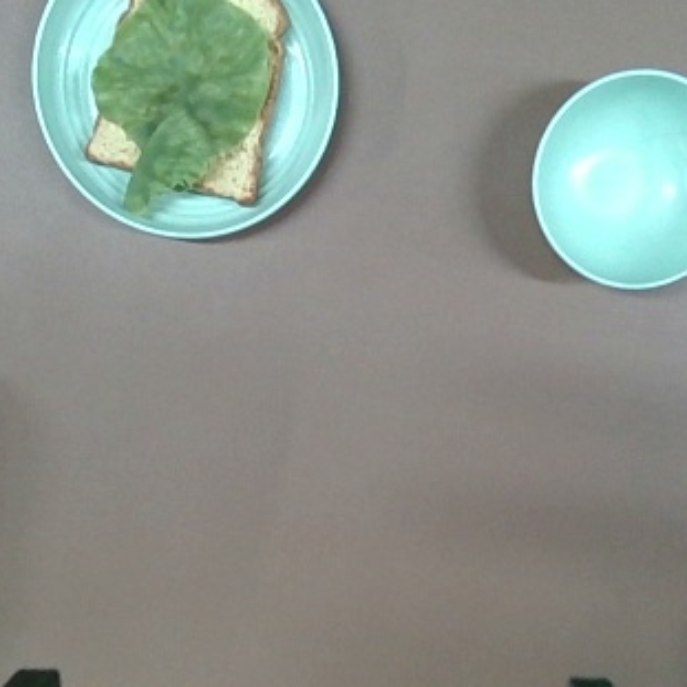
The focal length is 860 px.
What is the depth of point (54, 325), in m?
0.60
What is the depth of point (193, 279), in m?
0.60
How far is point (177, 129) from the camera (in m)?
0.55
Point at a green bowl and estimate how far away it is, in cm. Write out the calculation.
Pixel: (639, 164)
Edges: (639, 71), (639, 288)
Span in pixels = 288 − 71 = 217 px
Physical span ≈ 13.6 cm
Depth = focal length × physical span ÷ span in pixels = 860 × 13.6 ÷ 217 = 53.9 cm
